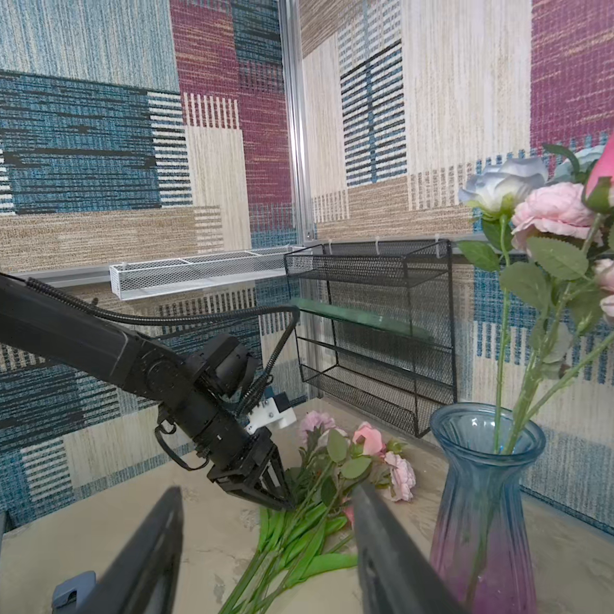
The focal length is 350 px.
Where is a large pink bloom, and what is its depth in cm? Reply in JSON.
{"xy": [551, 212], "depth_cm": 32.5}
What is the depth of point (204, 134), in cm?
78.0
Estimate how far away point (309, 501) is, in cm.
55.4
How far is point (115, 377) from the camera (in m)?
0.392
